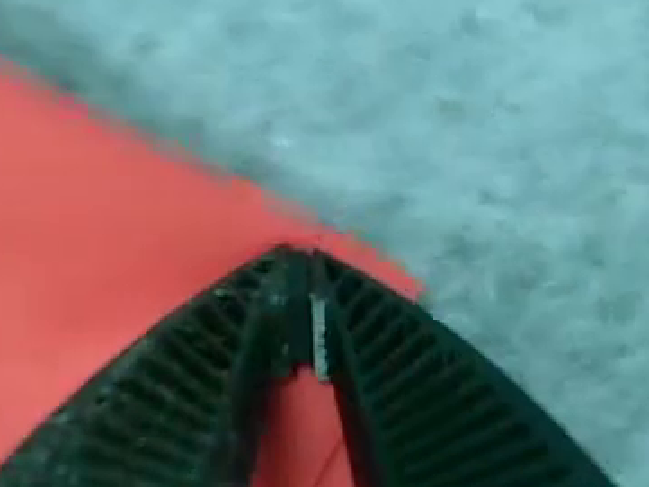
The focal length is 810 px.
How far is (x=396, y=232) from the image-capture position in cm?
13.1

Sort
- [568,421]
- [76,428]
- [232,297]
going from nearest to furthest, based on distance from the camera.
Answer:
[76,428] < [232,297] < [568,421]

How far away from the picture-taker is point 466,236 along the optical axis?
0.131 meters

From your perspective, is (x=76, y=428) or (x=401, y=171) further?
(x=401, y=171)

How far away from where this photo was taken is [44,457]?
91 millimetres

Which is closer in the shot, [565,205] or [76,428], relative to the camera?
[76,428]

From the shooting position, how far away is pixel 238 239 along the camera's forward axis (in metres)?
0.130

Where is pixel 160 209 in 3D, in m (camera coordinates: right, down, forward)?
(-0.025, -0.005, 0.128)

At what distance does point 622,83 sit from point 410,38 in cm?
3.5

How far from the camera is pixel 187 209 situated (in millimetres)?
128

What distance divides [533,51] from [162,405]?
0.244 feet

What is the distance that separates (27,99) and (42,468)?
55 millimetres

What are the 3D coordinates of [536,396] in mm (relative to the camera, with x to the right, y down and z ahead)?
(36, 26, 140)

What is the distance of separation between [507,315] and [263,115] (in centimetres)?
5.2

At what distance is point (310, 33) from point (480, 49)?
26 millimetres

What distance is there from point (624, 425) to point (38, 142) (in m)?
0.107

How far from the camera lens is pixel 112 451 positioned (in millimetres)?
92

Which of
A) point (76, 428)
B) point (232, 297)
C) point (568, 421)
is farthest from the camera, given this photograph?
point (568, 421)

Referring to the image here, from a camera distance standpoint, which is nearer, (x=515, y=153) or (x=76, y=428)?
(x=76, y=428)

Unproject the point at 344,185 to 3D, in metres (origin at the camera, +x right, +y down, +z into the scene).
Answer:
(0.003, -0.009, 0.128)

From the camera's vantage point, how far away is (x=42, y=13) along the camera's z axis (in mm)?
120

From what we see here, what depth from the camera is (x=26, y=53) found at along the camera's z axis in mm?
122

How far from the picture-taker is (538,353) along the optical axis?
138mm
